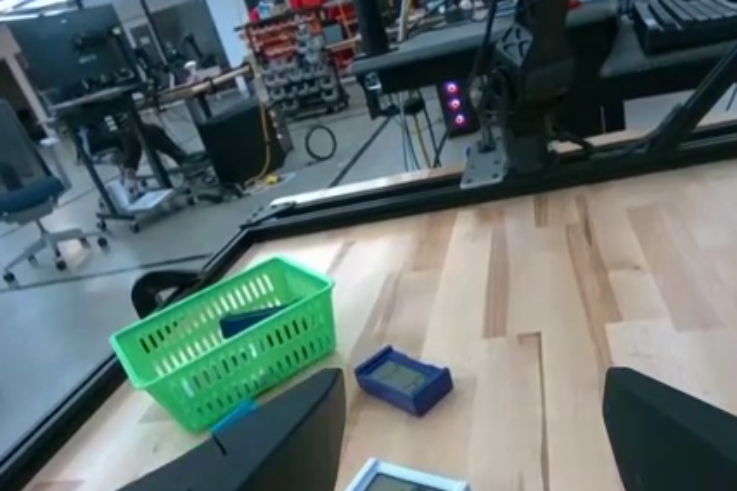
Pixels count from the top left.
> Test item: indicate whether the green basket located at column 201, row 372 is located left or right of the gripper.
Left, that's it.
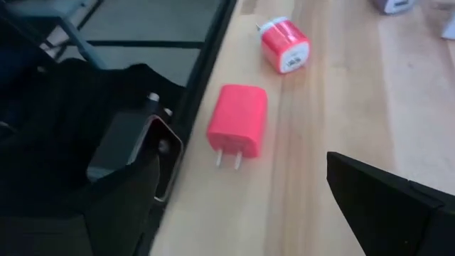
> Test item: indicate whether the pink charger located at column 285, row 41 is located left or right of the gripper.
Right, that's it.
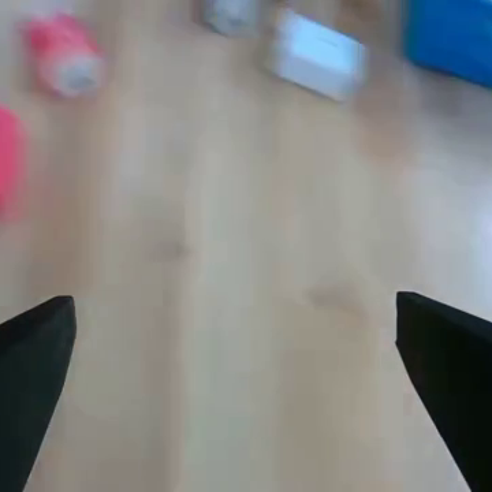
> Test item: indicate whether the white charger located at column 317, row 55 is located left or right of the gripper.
Right, that's it.
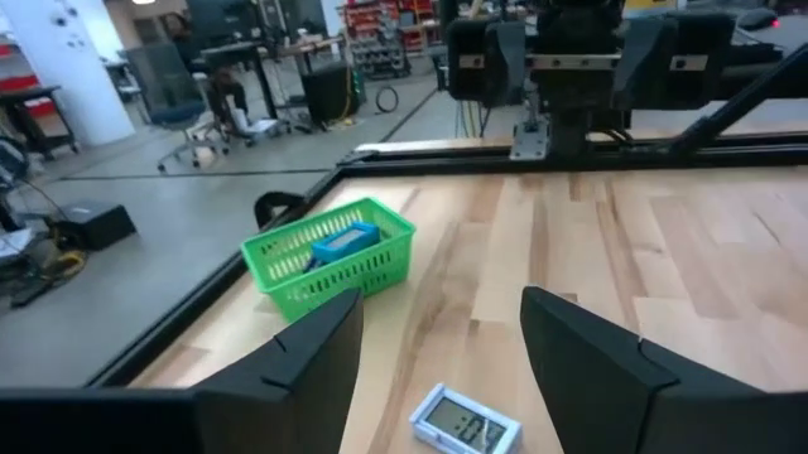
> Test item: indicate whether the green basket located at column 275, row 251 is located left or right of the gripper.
Left, that's it.
